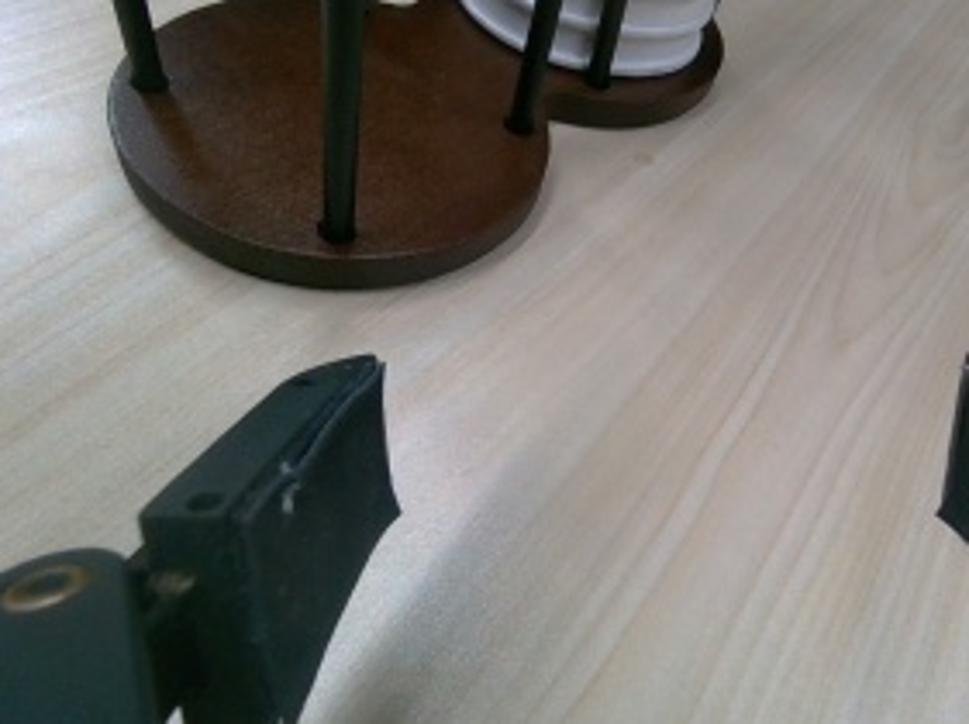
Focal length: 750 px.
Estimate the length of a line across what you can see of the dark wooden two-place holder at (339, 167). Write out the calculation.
Actual size ≈ 16.2 cm
Opposite edges: (112, 112), (684, 112)
Size in the image = 684 - 112 = 572 px
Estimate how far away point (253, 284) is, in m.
0.169
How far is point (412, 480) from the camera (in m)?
0.152
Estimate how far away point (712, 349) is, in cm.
19.5
